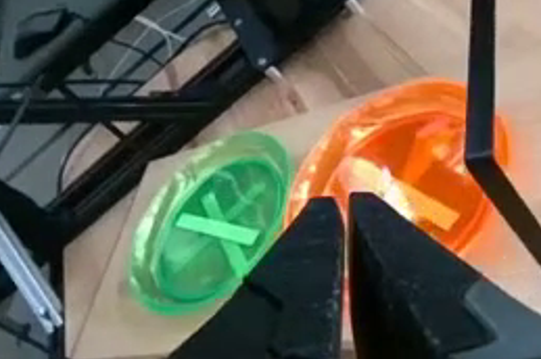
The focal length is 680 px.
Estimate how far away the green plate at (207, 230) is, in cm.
50.6
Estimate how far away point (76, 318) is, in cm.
64.3
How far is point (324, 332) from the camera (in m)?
0.064
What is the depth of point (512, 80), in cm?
43.4
